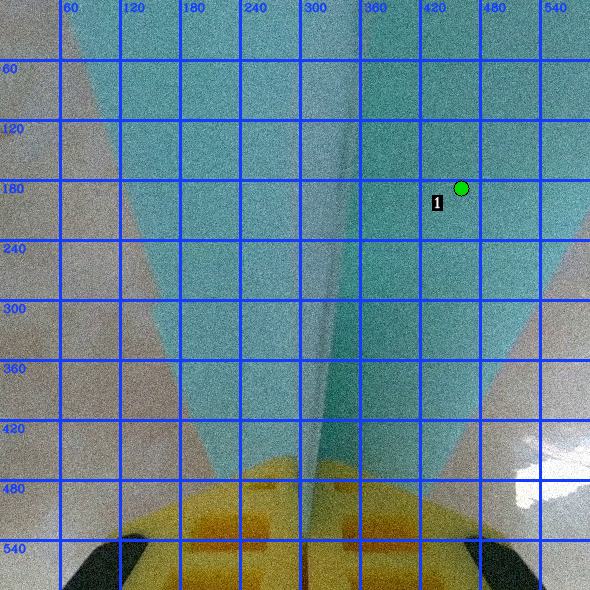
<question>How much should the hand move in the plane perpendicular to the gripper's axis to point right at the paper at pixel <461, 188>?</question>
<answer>Go 29 millimeters right and 51 millimeters up.</answer>
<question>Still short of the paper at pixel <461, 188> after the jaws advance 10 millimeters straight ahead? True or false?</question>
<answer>true</answer>
